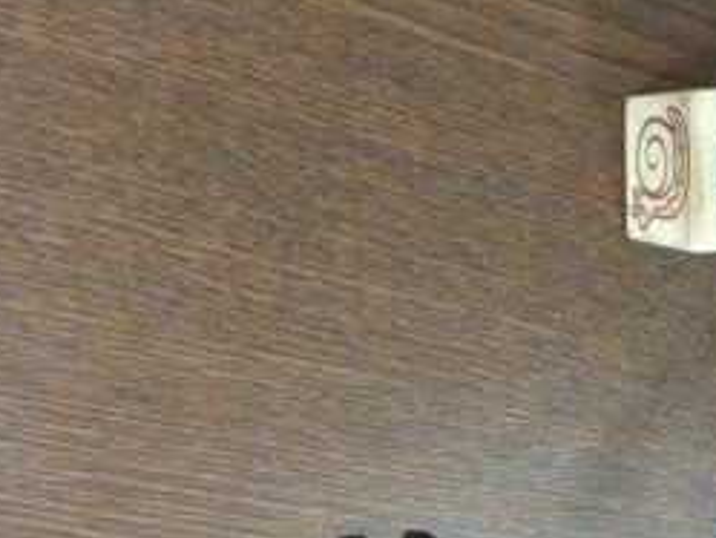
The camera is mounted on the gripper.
How far off is the surface at (450, 208) from whoever took this picture?
(A) 20 cm
(B) 69 cm
(C) 37 cm
A
How far off is the surface at (662, 240) from whoever took this picture?
(A) 11 cm
(B) 18 cm
B
How far off is the surface at (611, 64) from whoever took this picture?
(A) 20 cm
(B) 14 cm
(C) 7 cm
(D) 10 cm
A
